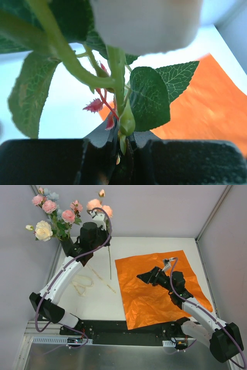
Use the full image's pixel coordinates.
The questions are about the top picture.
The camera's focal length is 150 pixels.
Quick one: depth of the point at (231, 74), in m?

around 0.637 meters

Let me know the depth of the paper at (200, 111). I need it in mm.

around 545 millimeters

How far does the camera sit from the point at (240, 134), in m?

around 0.536 meters

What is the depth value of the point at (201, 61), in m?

around 0.637 meters

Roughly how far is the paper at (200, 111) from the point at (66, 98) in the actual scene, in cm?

around 47.1 centimeters

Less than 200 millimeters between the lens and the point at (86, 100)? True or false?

false

